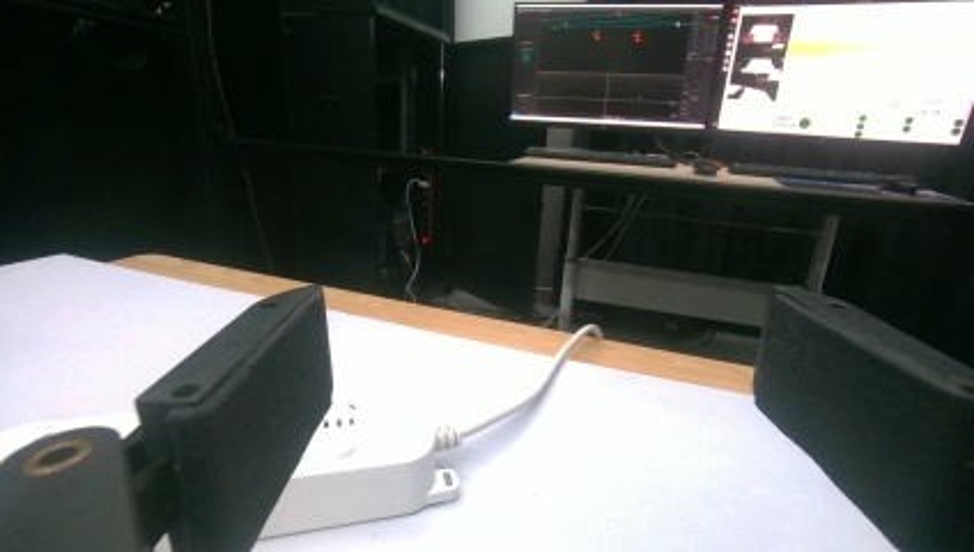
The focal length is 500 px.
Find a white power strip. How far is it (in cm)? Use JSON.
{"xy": [366, 477], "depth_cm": 22.8}
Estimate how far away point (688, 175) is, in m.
1.314
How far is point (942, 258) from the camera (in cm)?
184.9
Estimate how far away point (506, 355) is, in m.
0.418
